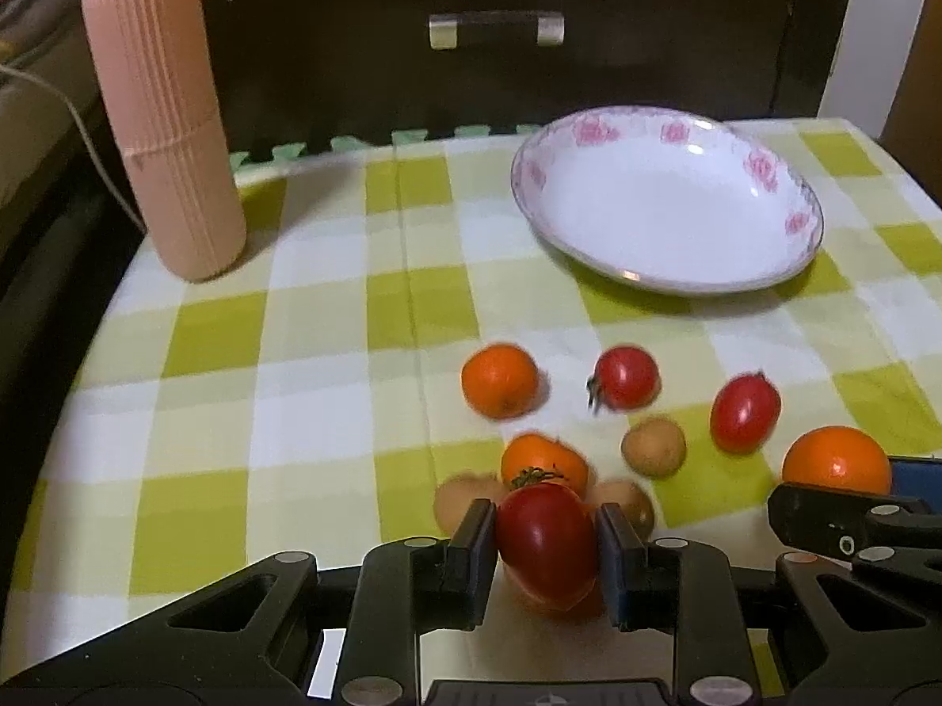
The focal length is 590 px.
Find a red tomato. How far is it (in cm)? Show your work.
Location: (747, 404)
Edges: (717, 445), (769, 382)
Span in the image = √((769 - 717)² + (445 - 382)²) = 82 px
Physical span ≈ 3.5 cm
Depth = focal length × physical span / span in the image = 590 × 3.5 / 82 = 25.2 cm
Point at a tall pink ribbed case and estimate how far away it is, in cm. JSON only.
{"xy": [144, 14], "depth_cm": 17.4}
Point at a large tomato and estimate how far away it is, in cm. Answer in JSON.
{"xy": [544, 532], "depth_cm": 14.0}
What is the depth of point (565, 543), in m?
0.139
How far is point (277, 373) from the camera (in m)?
0.263
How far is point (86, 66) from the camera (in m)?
0.261
